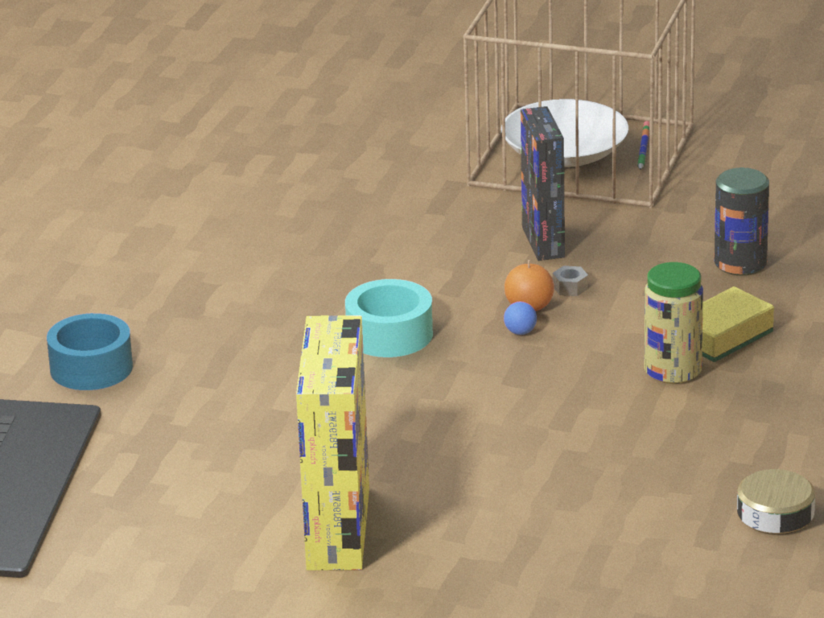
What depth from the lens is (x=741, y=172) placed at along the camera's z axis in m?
3.976

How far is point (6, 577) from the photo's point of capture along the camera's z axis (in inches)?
137.06

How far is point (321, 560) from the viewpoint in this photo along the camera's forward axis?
346.8 cm

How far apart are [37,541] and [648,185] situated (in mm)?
1085

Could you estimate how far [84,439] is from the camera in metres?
3.694

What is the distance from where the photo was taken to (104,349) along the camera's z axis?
3.797m

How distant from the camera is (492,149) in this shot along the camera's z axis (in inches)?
169.50

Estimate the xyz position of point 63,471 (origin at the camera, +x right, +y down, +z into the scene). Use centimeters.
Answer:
(-39.5, 18.4, 363.8)

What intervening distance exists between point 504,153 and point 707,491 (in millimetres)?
753

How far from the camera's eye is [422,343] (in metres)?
3.867

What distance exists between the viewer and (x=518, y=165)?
14.015 ft

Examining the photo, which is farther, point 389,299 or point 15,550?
point 389,299

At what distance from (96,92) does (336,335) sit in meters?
1.150

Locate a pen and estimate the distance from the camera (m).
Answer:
(644, 145), 4.291 m

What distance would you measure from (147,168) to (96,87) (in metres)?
0.266

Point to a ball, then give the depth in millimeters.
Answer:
[520,318], 3866 millimeters

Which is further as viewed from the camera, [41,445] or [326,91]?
[326,91]

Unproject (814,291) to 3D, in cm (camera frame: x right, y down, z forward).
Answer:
(49.8, -2.1, 396.0)

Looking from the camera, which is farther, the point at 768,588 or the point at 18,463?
the point at 18,463
